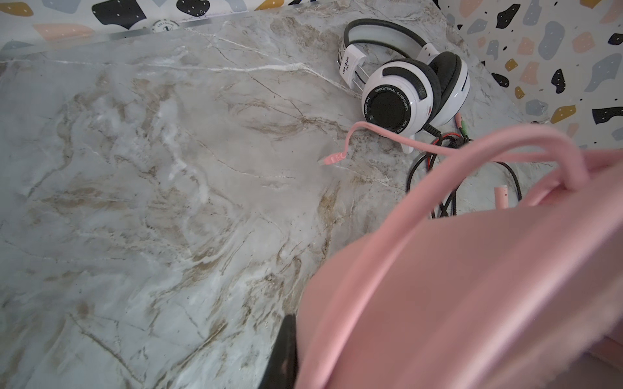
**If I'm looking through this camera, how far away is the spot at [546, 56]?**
45.5 centimeters

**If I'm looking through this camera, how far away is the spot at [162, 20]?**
33.5 centimeters

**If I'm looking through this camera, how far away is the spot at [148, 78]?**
28.7 centimeters

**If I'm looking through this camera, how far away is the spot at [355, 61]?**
32.2 centimeters

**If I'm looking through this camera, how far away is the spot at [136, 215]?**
23.7 centimeters

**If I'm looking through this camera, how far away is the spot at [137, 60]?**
29.2 centimeters

